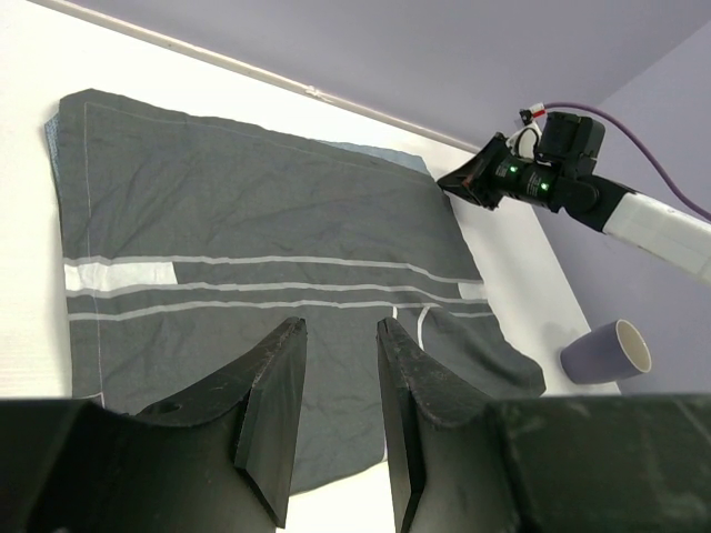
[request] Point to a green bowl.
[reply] not found
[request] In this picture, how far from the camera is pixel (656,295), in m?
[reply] 0.771
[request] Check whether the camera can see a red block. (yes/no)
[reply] no
